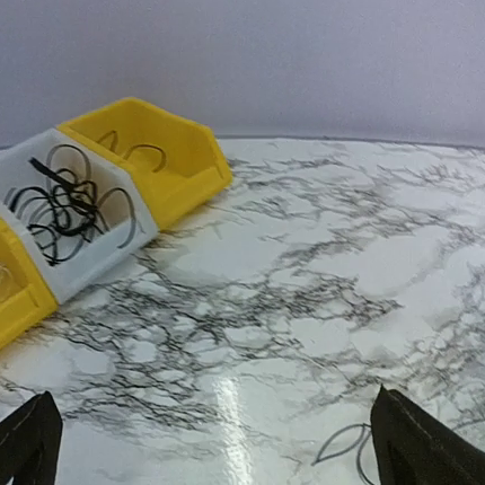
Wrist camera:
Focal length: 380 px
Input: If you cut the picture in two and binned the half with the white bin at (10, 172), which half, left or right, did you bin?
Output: left
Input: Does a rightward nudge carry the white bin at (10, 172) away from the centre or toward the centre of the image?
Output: toward the centre
